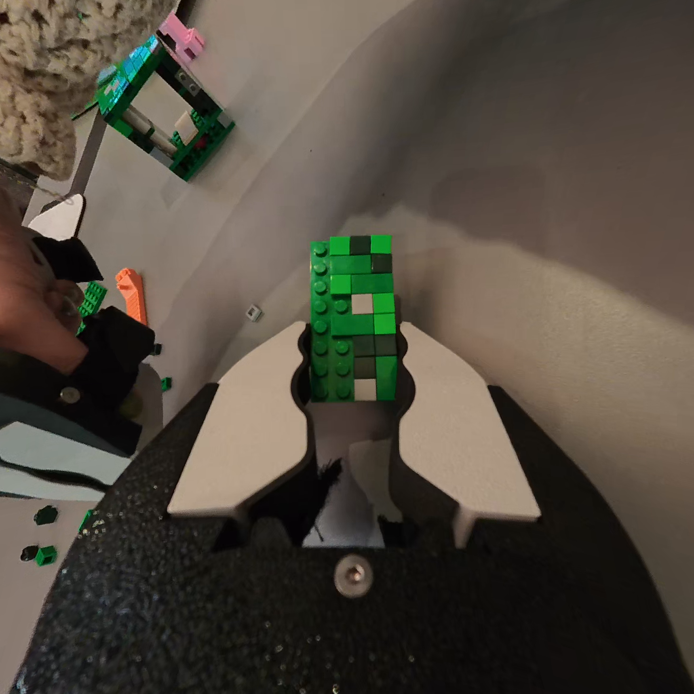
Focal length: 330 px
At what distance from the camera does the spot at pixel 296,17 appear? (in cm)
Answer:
It's about 26.4 cm away.
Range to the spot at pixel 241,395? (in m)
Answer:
I'd estimate 0.090 m.
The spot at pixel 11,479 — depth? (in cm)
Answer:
13.6 cm from the camera.
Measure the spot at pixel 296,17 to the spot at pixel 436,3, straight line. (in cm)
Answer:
approx 13.2 cm
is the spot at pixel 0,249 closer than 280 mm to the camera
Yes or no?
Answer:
Yes
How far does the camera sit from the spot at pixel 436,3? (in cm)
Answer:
It's 19.3 cm away.
